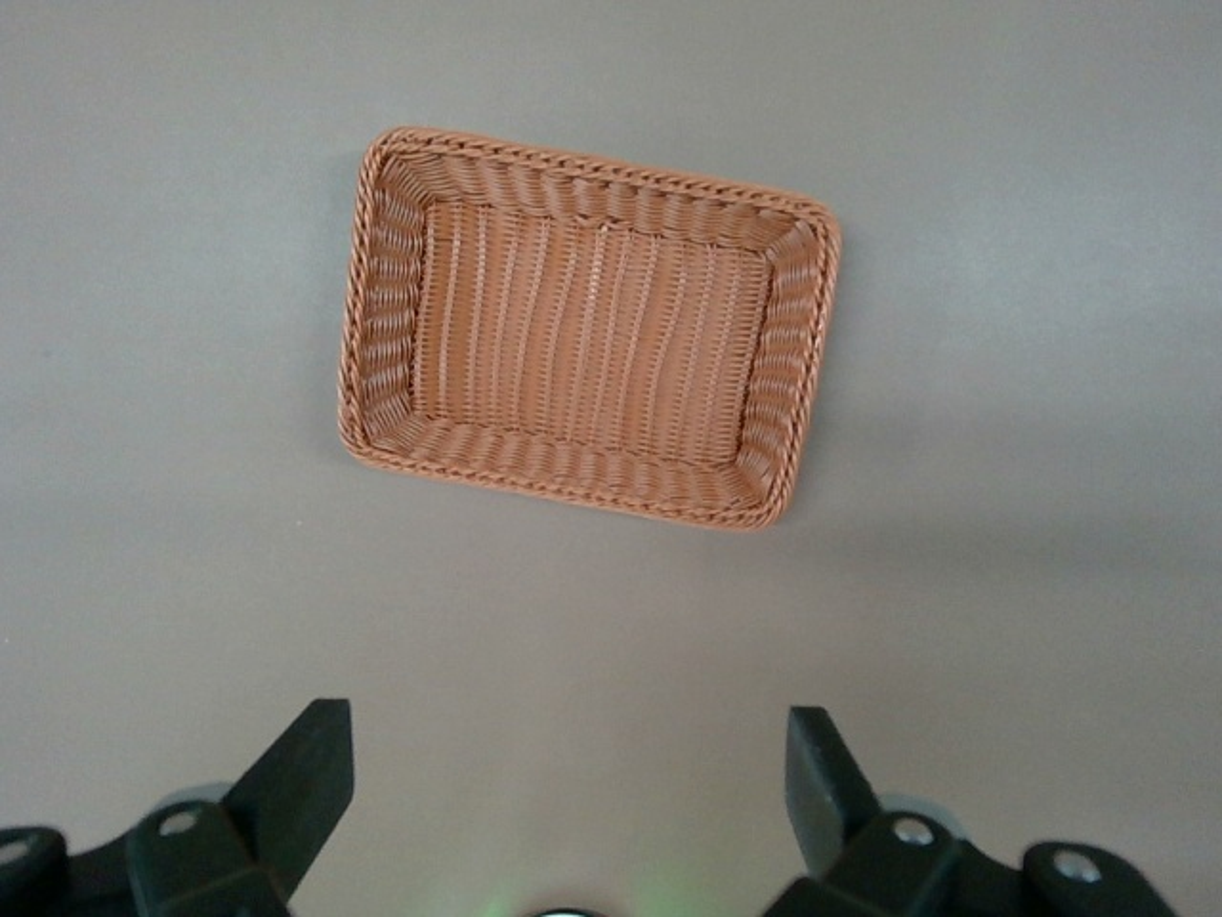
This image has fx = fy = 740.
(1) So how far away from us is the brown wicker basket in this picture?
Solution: roughly 590mm
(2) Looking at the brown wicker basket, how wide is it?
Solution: roughly 244mm
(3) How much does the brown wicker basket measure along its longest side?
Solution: roughly 343mm
